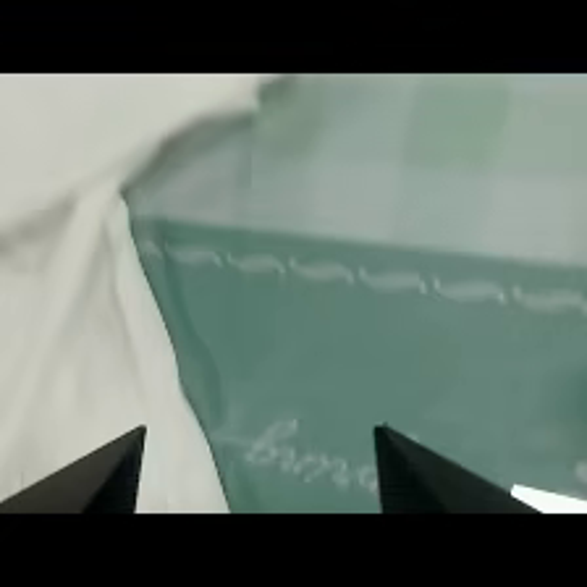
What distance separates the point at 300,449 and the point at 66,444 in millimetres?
157

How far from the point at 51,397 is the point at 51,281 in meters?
0.076

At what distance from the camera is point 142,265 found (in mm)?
336

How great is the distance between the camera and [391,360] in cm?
30.2

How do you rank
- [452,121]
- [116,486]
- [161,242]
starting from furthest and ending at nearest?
[161,242]
[452,121]
[116,486]

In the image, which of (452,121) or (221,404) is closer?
(452,121)

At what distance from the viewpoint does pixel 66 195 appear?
0.338 metres

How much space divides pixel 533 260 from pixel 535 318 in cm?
2.7

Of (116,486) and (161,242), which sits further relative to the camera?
(161,242)

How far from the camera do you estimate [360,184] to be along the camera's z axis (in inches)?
11.05

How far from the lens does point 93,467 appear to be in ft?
0.513

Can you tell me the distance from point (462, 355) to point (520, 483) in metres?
0.073

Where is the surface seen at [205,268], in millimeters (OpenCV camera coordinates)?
(-26, -31, 323)

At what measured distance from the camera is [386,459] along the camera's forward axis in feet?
0.598

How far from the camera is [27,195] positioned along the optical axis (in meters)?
0.346

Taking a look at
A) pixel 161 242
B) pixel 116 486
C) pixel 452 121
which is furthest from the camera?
pixel 161 242

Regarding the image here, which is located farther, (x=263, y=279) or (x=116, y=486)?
(x=263, y=279)

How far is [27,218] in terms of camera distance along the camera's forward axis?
350mm

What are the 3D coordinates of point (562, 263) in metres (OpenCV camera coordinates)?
(0.133, -0.028, 0.260)

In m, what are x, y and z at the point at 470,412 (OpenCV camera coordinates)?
(0.106, 0.042, 0.296)

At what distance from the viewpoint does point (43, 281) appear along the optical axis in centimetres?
36.1

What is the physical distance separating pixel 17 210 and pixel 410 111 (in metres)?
0.225

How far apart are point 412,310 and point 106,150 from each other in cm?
18.1
